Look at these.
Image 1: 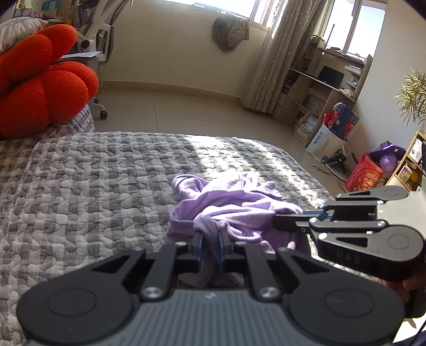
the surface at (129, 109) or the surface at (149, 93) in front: surface at (129, 109)
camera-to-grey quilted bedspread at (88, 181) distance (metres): 0.26
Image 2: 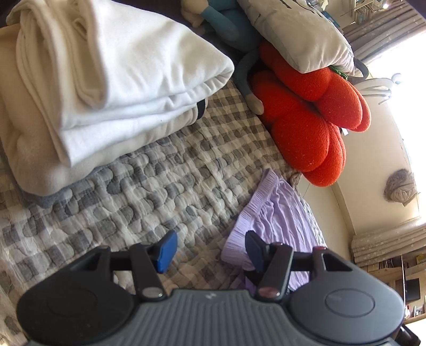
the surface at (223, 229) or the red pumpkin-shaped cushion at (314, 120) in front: surface at (223, 229)
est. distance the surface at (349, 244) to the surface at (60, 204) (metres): 2.62
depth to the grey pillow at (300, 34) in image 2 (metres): 0.26
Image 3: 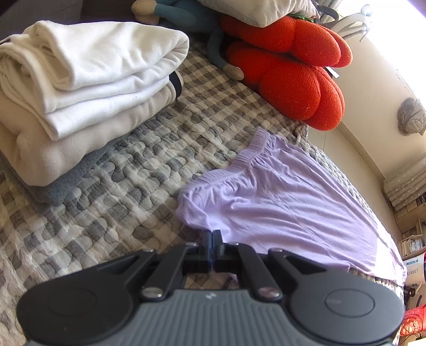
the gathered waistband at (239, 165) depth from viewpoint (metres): 0.26
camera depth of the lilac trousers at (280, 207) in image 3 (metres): 0.25
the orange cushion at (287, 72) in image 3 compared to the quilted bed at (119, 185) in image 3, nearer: quilted bed
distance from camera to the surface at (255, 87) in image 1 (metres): 2.01
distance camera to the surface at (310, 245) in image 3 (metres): 0.23
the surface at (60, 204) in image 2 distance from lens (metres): 0.15
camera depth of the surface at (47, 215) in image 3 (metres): 0.15
